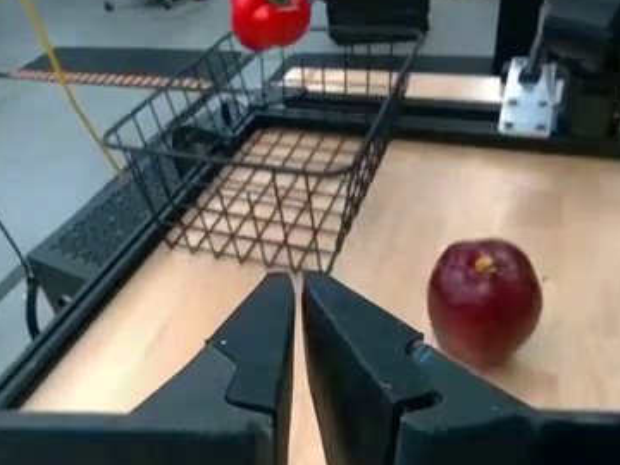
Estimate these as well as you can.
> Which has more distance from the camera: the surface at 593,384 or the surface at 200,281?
the surface at 200,281
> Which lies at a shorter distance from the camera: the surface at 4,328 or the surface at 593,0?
the surface at 593,0
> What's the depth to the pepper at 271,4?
47.9 centimeters
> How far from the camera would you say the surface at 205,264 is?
50.2 centimeters
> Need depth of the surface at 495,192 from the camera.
55.6 centimeters
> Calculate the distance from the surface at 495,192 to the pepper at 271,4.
27.4 centimeters
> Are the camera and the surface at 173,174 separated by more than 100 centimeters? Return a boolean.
false
